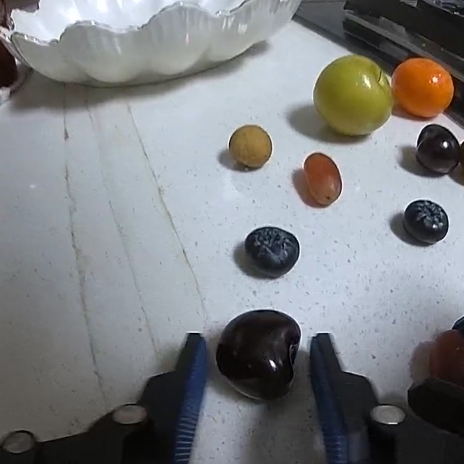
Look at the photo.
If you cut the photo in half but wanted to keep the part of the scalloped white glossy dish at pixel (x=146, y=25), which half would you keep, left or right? Left
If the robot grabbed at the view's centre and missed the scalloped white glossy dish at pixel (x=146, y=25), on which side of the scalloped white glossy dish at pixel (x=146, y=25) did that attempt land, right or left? Right
